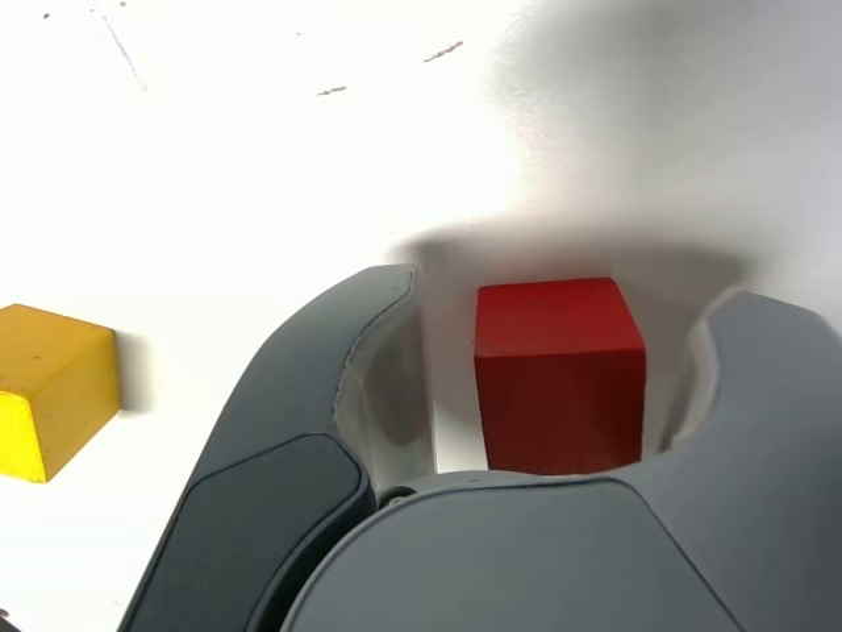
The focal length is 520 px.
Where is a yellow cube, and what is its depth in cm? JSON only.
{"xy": [46, 390], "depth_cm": 16.0}
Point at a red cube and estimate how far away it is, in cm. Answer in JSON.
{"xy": [561, 370], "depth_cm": 11.7}
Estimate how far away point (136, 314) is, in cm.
18.3
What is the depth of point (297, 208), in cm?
15.5
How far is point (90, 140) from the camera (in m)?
0.153
